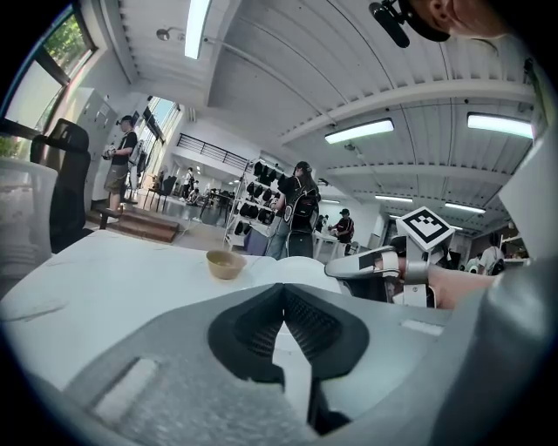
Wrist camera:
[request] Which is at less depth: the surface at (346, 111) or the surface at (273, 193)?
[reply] the surface at (346, 111)
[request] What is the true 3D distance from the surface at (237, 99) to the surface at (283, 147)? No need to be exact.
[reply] 1.6 metres
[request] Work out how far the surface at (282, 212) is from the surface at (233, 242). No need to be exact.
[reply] 1.5 metres
